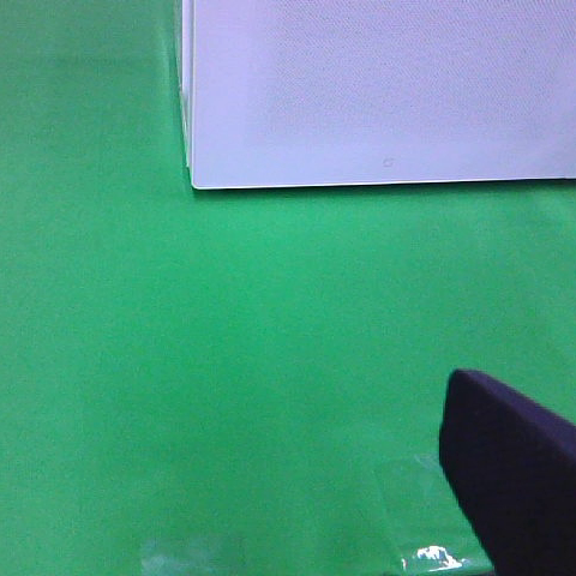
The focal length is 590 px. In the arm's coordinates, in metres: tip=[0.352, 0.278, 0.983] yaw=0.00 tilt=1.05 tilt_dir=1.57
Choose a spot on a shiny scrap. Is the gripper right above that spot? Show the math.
Shiny scrap: at (425, 558)
Going straight down, the gripper lands: below the image
Error right in the image ≈ 0.131 m
Error up in the image ≈ 0.033 m
Image right, in the arm's axes = (cos(yaw), sin(yaw)) = (cos(0.00), sin(0.00)) = (1.000, 0.000)
Image up, in the arm's axes = (-sin(yaw), cos(yaw)) = (0.000, 1.000)
Move = error right × image right + error up × image up = 0.131 × (1.000, 0.000) + 0.033 × (0.000, 1.000) = (0.131, 0.033) m
Goal = tip + move = (0.352, 0.278) + (0.131, 0.033) = (0.483, 0.311) m
Length of the move = √(0.131² + 0.033²) = 0.135 m
Lined up (within 0.02 m)? 0.135 ≥ 0.02, so no
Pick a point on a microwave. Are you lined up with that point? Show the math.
Microwave: at (389, 108)
Going straight down, the gripper lands: below the image
Error right in the image ≈ 0.155 m
Error up in the image ≈ 0.353 m
Image right, in the arm's axes = (cos(yaw), sin(yaw)) = (cos(0.00), sin(0.00)) = (1.000, 0.000)
Image up, in the arm's axes = (-sin(yaw), cos(yaw)) = (0.000, 1.000)
Move = error right × image right + error up × image up = 0.155 × (1.000, 0.000) + 0.353 × (0.000, 1.000) = (0.155, 0.353) m
Goal = tip + move = (0.352, 0.278) + (0.155, 0.353) = (0.507, 0.631) m
Length of the move = √(0.155² + 0.353²) = 0.386 m
Lined up (within 0.02 m)? 0.386 ≥ 0.02, so no
